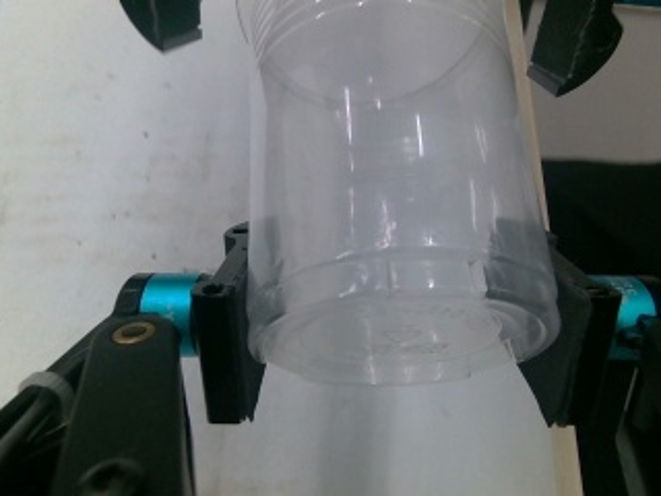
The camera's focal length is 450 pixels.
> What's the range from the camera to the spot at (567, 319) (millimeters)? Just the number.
77
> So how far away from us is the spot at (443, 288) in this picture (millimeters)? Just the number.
69
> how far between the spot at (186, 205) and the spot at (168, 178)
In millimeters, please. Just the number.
19
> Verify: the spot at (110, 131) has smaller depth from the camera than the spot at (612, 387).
No
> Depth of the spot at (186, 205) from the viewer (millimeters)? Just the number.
227
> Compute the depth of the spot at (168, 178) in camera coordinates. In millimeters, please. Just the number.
232
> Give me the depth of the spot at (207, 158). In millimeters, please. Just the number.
236
